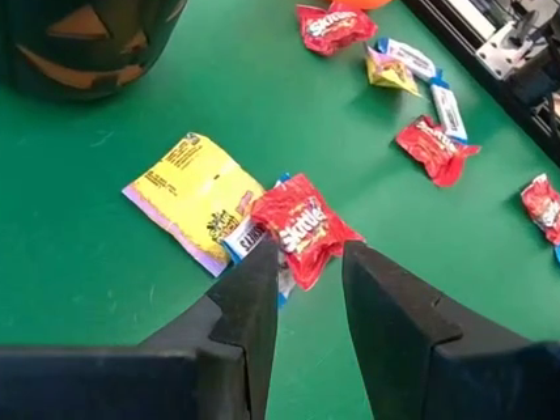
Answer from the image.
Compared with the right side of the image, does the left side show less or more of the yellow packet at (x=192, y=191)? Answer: more
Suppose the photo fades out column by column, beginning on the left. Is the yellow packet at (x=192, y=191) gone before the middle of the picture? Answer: yes
